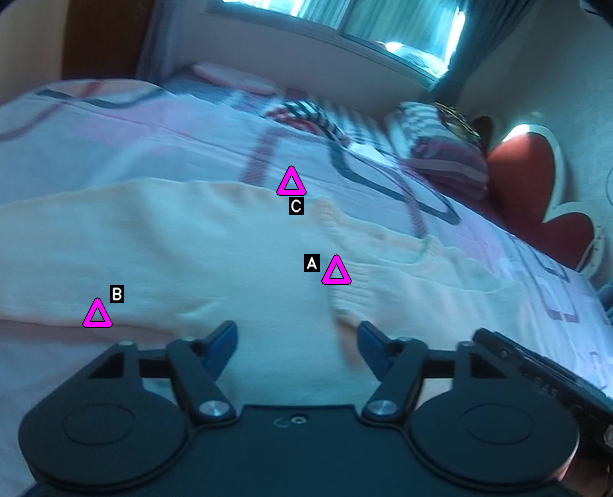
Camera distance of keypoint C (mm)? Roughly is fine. 337
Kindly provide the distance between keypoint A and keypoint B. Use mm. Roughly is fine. 195
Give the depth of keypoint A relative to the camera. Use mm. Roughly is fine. 252
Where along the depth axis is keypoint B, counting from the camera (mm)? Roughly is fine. 149
